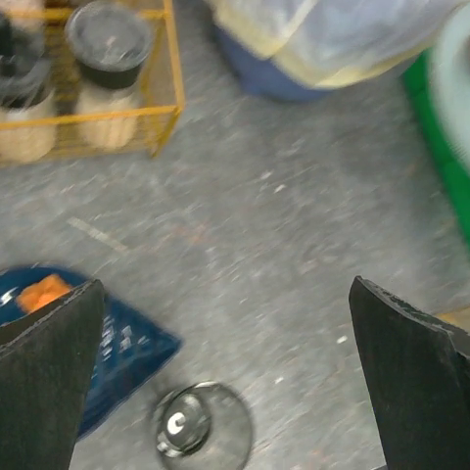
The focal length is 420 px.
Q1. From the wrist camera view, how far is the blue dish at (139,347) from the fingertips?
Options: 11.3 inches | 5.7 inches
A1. 11.3 inches

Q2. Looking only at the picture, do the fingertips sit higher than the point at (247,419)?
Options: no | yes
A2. yes

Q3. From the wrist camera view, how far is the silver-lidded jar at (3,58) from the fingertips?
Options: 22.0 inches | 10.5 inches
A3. 10.5 inches

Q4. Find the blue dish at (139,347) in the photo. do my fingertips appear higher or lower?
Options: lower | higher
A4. higher

